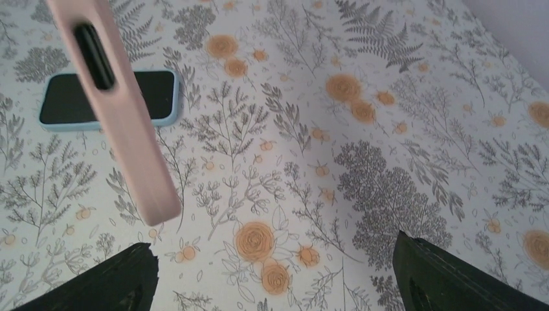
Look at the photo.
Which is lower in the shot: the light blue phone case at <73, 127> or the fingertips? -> The fingertips are lower in the shot.
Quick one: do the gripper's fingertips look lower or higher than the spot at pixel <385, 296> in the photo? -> In the photo, the gripper's fingertips appear higher than the spot at pixel <385, 296>.
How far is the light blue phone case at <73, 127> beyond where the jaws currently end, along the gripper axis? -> About 21.7 cm, forward only.
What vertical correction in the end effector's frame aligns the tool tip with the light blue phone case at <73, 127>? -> It's 3.1 cm down in the gripper's frame.
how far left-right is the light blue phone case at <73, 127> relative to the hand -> 23.6 cm to the left, more or less.
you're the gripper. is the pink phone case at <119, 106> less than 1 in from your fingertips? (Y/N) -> N
